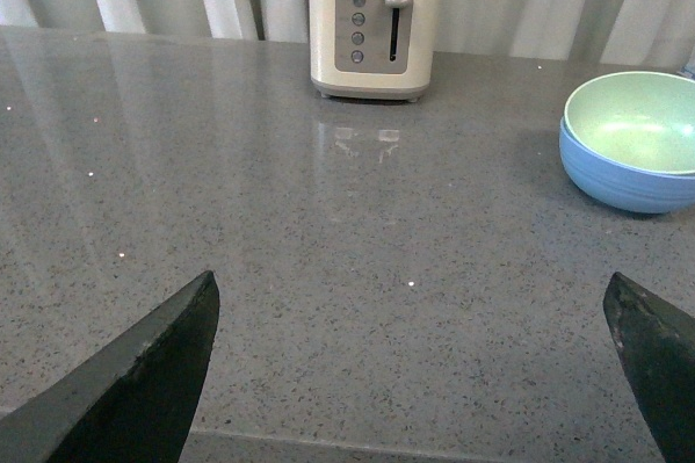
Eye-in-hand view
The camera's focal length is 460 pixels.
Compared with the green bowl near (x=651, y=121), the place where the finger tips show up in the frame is lower.
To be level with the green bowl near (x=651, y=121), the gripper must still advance 0.33 m.
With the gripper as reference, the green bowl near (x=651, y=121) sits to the right.
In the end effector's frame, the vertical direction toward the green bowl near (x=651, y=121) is down.
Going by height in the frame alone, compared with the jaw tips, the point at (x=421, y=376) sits lower.
